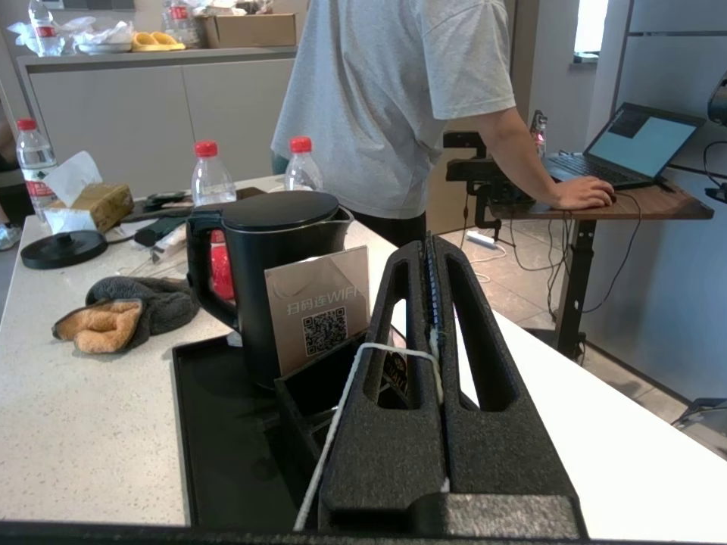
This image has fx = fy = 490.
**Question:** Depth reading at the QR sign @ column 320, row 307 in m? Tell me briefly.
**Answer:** Somewhere near 0.48 m.

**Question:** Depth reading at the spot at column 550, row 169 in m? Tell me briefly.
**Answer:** Somewhere near 1.38 m.

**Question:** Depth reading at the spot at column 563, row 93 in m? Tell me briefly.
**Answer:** Somewhere near 3.38 m.

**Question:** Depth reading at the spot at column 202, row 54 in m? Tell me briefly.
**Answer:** Somewhere near 2.02 m.

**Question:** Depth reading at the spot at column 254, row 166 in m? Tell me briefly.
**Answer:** Somewhere near 2.28 m.

